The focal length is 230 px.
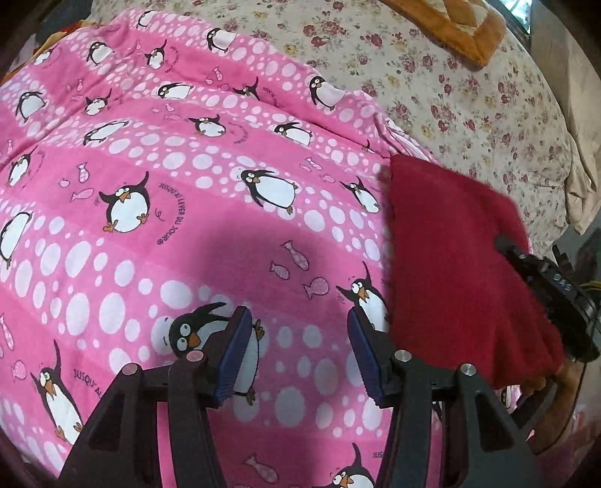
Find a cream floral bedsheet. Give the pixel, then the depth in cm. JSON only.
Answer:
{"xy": [469, 98], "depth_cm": 29.2}

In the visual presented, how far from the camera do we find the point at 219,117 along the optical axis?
23.3 centimetres

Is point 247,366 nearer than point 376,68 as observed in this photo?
Yes

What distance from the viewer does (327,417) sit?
0.366 feet

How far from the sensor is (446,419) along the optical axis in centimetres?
5.3

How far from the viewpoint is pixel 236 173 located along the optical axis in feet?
0.606

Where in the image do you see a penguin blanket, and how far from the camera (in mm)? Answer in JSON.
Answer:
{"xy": [180, 195], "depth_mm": 148}

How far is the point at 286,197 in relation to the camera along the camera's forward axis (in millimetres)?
194

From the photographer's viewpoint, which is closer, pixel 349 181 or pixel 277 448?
pixel 277 448

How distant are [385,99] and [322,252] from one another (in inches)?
11.56

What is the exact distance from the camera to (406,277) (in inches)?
7.18

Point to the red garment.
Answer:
[451,269]

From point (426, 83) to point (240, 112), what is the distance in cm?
33.2

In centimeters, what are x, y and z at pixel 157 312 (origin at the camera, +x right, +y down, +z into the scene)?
(-7.7, 3.3, 10.4)

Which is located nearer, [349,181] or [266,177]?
[266,177]

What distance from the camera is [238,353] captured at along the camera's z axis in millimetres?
91

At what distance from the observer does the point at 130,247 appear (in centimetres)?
11.3

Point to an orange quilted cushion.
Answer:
[458, 29]

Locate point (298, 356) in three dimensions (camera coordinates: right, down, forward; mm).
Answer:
(-1, 61, 125)

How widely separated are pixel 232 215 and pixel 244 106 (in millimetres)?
213
